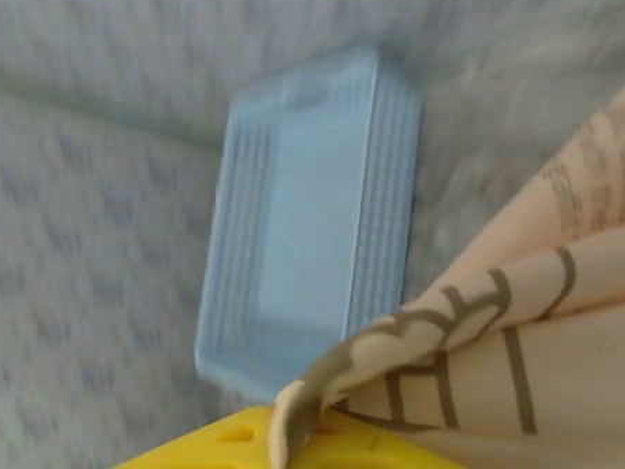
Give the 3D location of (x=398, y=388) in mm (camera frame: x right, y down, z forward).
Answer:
(14, 25, 90)

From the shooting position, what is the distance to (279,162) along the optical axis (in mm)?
719

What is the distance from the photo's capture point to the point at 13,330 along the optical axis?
24.92 inches

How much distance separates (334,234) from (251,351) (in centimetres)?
18.9

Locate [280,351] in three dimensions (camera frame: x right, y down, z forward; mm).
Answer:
(-40, 141, 659)

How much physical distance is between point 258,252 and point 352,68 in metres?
0.282

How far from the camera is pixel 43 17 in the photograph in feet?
1.747

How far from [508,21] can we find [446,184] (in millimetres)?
156

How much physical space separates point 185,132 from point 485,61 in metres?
0.454

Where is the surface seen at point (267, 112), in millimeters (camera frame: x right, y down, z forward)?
(-57, -154, 679)

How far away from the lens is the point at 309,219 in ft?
2.148

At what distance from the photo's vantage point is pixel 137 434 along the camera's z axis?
719mm

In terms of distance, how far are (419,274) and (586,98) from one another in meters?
0.207

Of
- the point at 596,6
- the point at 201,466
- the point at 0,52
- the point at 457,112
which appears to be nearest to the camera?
the point at 201,466

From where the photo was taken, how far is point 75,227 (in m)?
0.699

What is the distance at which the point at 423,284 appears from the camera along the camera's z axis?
1.725 feet

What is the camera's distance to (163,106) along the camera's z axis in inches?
29.10

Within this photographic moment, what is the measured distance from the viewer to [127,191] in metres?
0.752

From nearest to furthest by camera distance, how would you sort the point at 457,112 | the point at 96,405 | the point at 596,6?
the point at 596,6, the point at 457,112, the point at 96,405

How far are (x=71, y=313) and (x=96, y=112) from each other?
0.896 ft

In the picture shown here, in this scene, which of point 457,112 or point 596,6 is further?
point 457,112

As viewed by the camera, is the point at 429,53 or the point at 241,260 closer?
the point at 429,53
